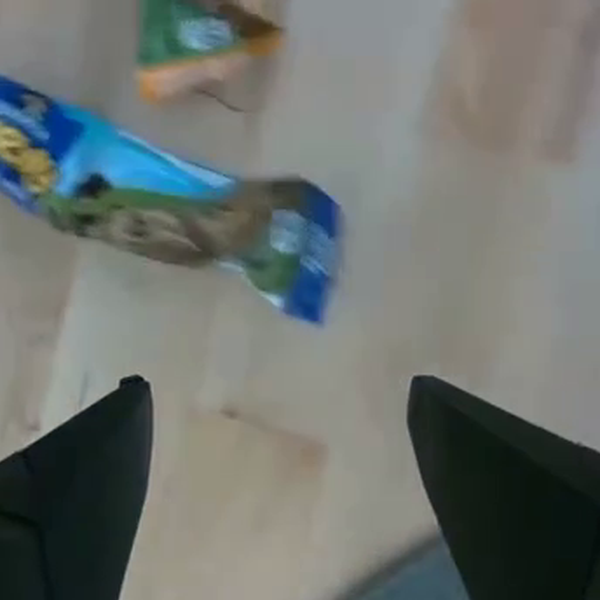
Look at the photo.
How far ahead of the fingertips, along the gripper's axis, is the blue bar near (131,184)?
It's 6.1 centimetres.
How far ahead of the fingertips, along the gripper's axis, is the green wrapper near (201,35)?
It's 7.4 centimetres.
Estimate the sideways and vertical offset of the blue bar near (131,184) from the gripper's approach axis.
Move the gripper 4.0 centimetres left and 3.4 centimetres up.
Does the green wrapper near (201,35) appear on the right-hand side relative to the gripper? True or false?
false
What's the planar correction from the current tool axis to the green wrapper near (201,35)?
Go 2.1 centimetres left and 7.2 centimetres up.
